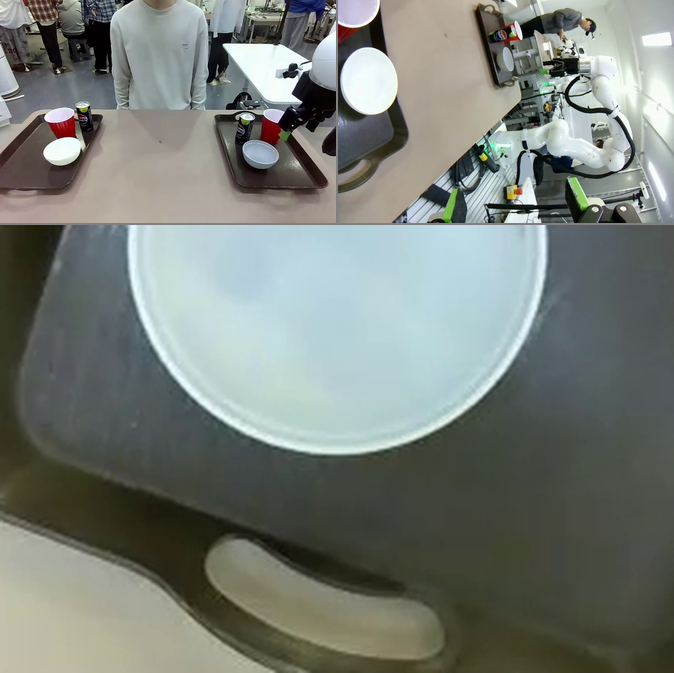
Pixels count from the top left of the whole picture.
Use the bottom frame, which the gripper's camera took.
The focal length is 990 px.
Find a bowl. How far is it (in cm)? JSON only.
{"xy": [337, 245], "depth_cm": 27.1}
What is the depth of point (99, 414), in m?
0.327
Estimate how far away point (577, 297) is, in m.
0.318
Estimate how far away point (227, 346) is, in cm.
27.1
